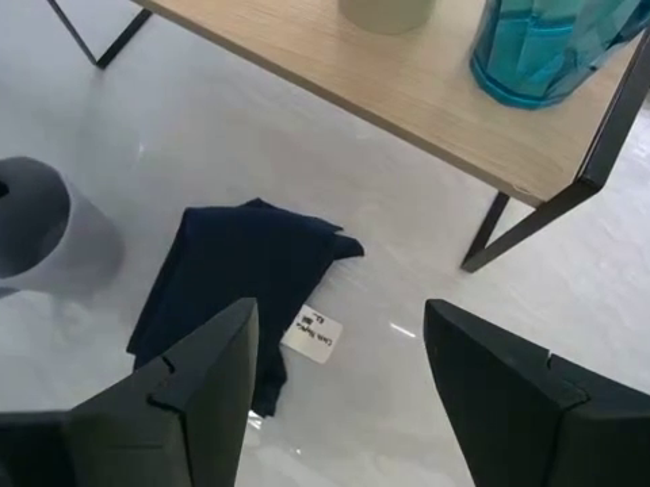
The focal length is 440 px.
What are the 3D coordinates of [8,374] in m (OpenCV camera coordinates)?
(-0.258, 0.107, 0.347)

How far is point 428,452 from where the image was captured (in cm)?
33.5

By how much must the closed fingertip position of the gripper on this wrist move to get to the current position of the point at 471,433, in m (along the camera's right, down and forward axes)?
(0.022, 0.018, -0.024)

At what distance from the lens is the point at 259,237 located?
338 millimetres

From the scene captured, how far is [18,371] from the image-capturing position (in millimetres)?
348

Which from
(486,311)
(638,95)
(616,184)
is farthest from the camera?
(616,184)

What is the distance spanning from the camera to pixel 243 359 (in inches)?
3.29

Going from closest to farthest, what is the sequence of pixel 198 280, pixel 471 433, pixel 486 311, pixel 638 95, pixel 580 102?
pixel 471 433, pixel 638 95, pixel 580 102, pixel 198 280, pixel 486 311

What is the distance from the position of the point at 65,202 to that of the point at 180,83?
0.536 feet

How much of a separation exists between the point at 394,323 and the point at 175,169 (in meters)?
0.239

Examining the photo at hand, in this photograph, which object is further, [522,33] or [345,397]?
[345,397]

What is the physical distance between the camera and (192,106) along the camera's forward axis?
42.1 centimetres

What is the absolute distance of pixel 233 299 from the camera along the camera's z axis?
32.9 cm

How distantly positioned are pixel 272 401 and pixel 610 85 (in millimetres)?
299

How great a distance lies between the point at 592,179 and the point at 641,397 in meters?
0.161

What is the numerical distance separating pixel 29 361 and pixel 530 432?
1.310 feet

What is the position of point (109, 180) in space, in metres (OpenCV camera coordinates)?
(-0.199, -0.058, 0.397)

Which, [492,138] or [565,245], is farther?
[565,245]

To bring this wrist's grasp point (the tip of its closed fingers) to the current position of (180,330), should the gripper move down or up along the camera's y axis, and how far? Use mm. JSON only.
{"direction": "down", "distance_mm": 46}

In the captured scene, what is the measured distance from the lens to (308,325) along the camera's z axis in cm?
35.8

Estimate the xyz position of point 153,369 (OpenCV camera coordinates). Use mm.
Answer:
(-27, 20, 67)

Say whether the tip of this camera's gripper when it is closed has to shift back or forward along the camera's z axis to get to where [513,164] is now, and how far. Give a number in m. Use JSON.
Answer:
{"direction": "forward", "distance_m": 0.129}

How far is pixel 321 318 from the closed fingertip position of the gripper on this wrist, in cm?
25.5

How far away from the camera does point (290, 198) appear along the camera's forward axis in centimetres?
39.3

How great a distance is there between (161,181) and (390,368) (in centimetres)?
25.8

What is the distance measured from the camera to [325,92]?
25.4 centimetres

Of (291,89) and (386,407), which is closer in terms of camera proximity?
(386,407)
